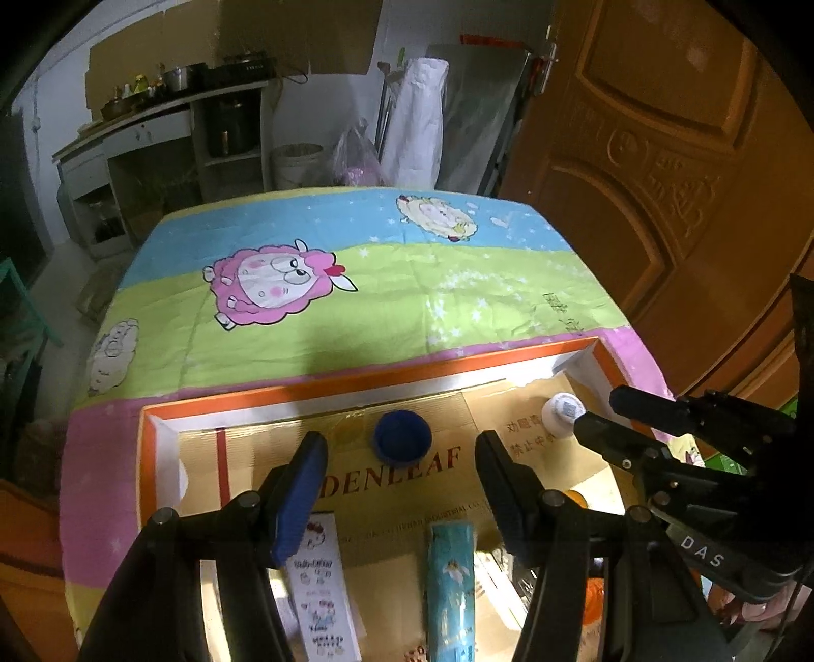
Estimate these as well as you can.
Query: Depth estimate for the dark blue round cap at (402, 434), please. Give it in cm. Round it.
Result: 16 cm
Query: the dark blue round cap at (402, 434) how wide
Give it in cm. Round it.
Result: 3 cm
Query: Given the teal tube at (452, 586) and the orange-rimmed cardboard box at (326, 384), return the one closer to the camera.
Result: the teal tube
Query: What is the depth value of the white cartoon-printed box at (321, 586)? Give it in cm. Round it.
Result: 10 cm
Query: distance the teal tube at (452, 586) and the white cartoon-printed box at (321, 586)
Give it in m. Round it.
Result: 0.06 m
